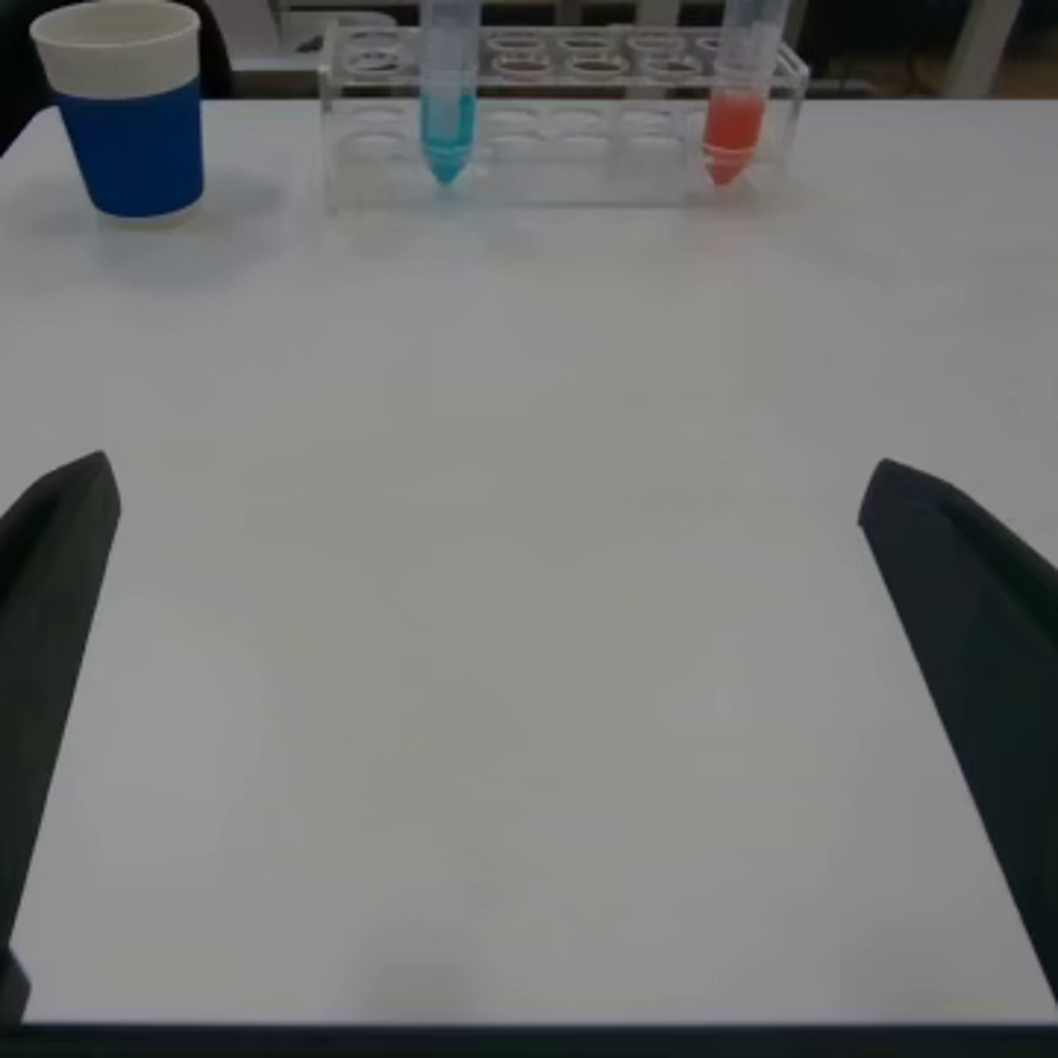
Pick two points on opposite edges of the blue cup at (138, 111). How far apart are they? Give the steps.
Real size: about 6.2 cm
Edges: (62, 113), (197, 110)
Size in the image = sqrt((197 - 62)^2 + (113 - 110)^2) = 135 px
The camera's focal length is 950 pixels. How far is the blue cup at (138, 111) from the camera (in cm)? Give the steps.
Distance from the camera = focal length * real size / size in the image = 950 * 6.2 / 135 = 43.6 cm
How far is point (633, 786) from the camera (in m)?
0.25
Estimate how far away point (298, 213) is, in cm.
49.6
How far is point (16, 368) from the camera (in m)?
0.39
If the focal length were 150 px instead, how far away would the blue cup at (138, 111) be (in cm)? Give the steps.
Distance from the camera = focal length * real size / size in the image = 150 * 6.2 / 135 = 6.9 cm
